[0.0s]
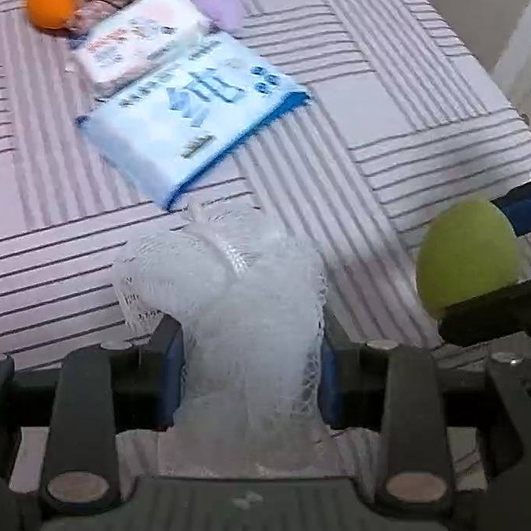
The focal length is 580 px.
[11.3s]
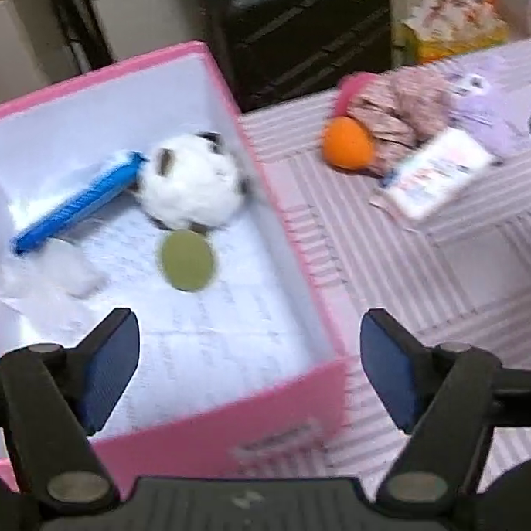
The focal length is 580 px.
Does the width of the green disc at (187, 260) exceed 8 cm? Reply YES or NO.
NO
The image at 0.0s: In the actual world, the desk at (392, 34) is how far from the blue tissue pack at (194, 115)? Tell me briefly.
19.1 cm
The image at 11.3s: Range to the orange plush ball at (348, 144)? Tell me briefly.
44.6 cm or so.
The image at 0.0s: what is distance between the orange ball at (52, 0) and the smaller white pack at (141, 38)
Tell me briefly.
7.3 cm
